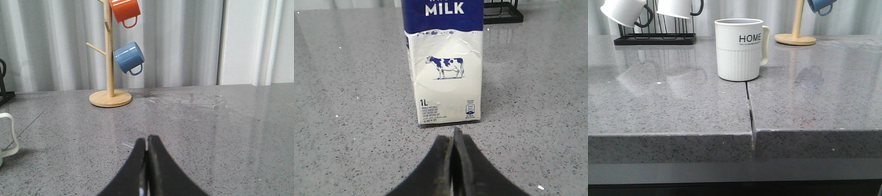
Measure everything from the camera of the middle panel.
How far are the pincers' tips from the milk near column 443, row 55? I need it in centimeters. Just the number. 15.2
